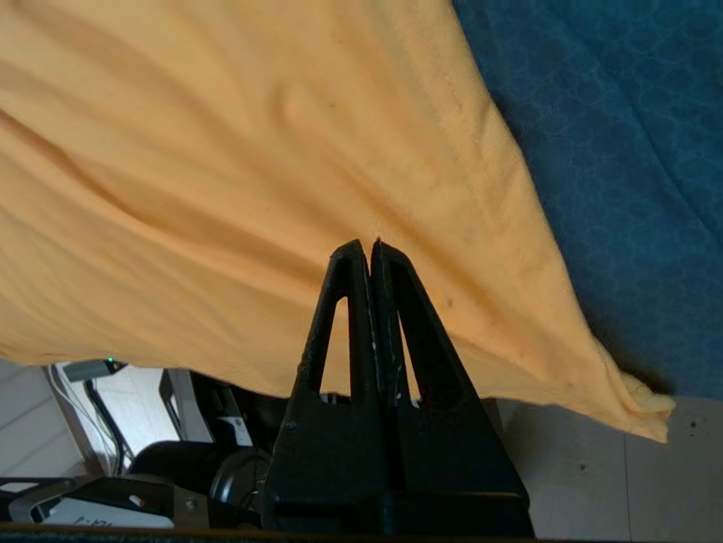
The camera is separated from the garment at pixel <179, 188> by 0.21 metres.
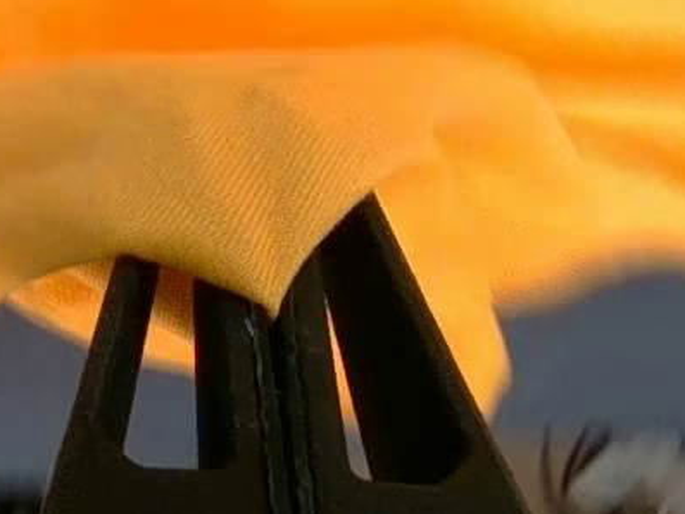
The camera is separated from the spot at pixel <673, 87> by 0.23 metres.
